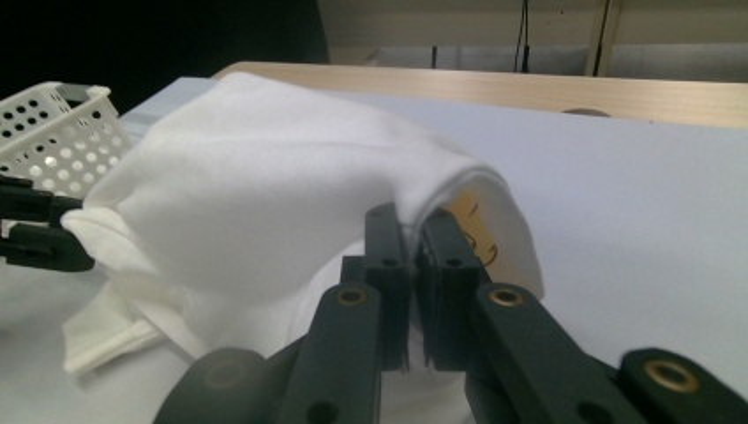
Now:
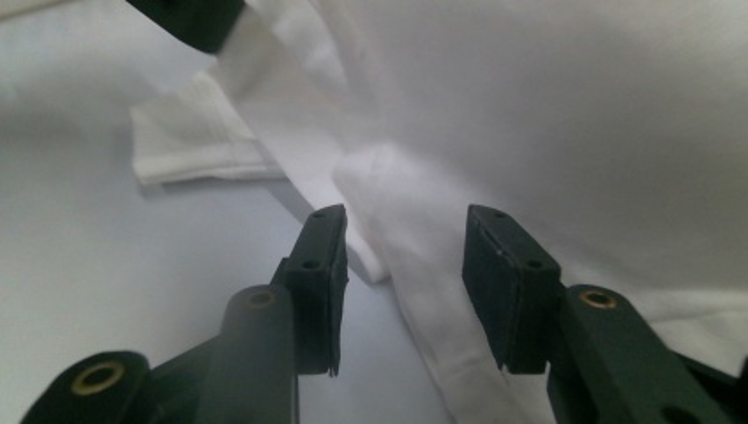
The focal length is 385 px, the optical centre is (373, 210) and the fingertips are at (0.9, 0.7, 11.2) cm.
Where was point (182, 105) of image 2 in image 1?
[97, 309]
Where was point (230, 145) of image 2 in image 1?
[130, 327]
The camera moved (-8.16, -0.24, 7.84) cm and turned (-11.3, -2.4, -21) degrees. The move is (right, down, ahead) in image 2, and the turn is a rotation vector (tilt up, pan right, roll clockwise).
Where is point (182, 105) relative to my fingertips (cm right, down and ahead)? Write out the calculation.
In image 1: (97, 309)
Lens distortion: small
Without the rotation = (97, 309) rotated by (11.3, 2.4, 21) degrees = (119, 133)
Disparity in x = 119 − 182 = -63 px
Pixels from centre = 119 − 373 = -254 px
Depth = (focal length × move right − pixels from centre × move ahead) ÷ disparity = (385 × (-8.16) − (-254) × 7.84) ÷ (-63) = (-3141.6 − (-1991.36)) ÷ (-63) = -1150.24 ÷ (-63) = 18.3 cm
Right of the camera = (x − centre x) × depth ÷ focal length = (182 − 373) × 18.3 ÷ 385 = -9.1 cm
Down from the camera = (y − centre y) × depth ÷ focal length = (105 − 210) × 18.3 ÷ 385 = -5.0 cm
Offset = (right, down, depth) − fingertips = (-9.1, -5.0, 18.3) − (0.9, 0.7, 11.2) = (-10.0, -5.7, 7.1) cm
Would the fingertips close on that exact spot? no
